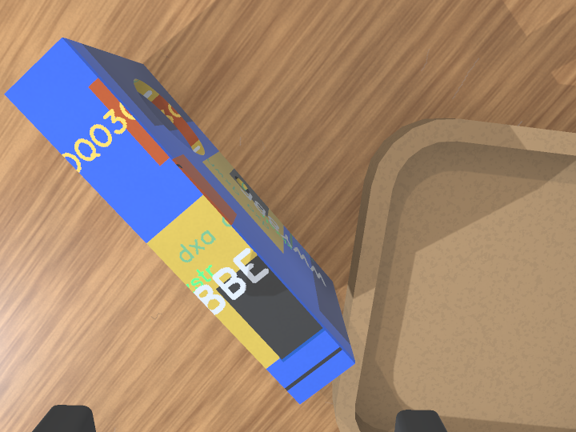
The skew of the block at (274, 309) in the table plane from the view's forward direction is 38 deg.
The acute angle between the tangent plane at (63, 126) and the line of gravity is 90 deg.
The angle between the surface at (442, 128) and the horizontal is 0 deg.
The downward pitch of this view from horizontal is 77 deg.
